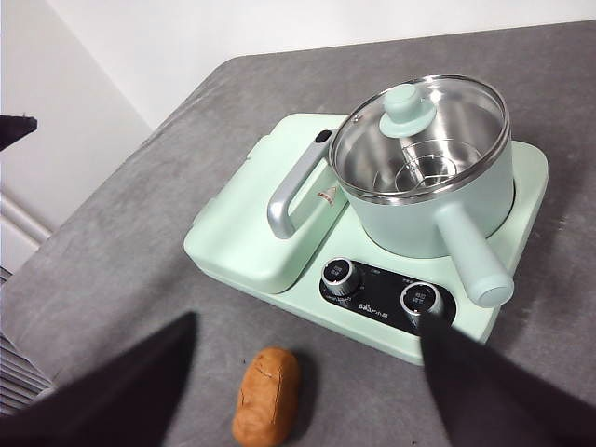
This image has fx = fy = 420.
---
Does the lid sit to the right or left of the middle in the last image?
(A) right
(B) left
(A) right
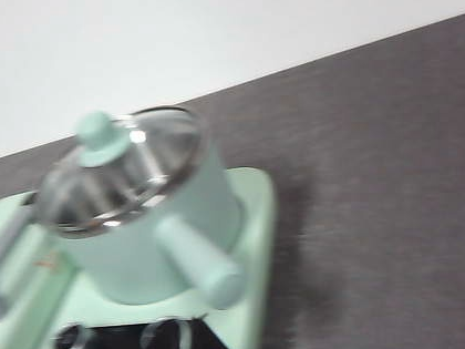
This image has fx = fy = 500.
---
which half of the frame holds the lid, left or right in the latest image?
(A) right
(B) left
(B) left
